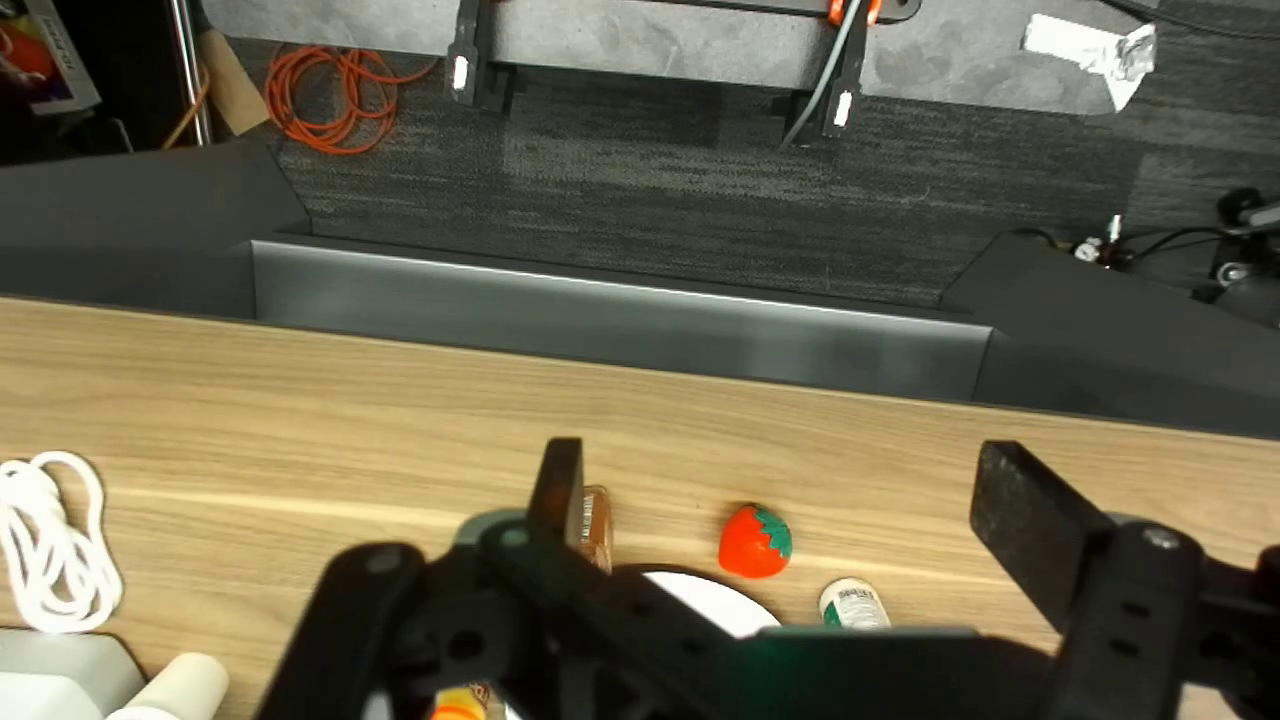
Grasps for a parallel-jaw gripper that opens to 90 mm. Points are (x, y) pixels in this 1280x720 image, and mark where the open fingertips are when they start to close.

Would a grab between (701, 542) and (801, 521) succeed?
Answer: Yes

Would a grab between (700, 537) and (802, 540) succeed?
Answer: Yes

